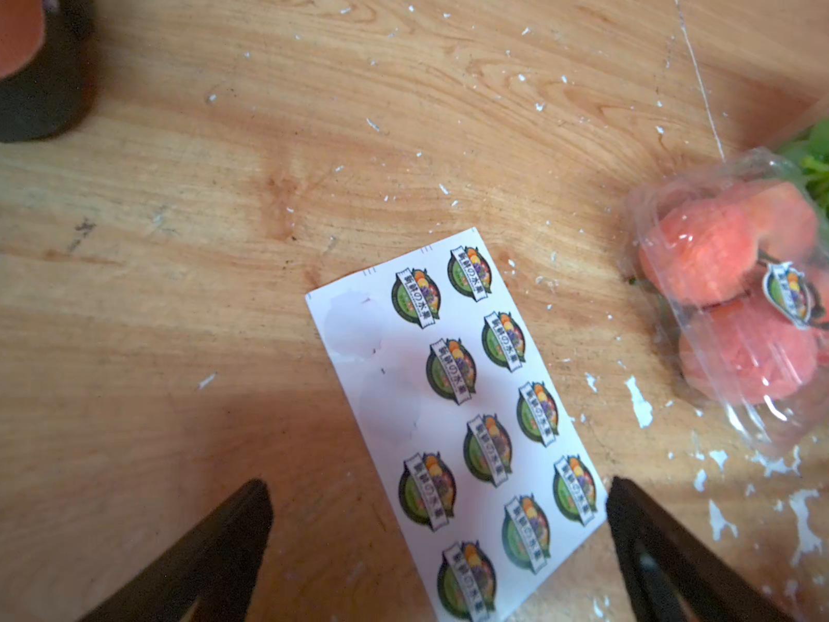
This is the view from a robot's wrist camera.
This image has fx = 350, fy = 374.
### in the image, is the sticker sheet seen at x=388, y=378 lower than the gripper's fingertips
no

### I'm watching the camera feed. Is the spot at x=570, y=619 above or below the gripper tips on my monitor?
below

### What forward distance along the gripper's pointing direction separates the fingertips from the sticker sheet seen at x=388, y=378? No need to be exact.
0.04 m

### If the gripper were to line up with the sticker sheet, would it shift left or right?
left

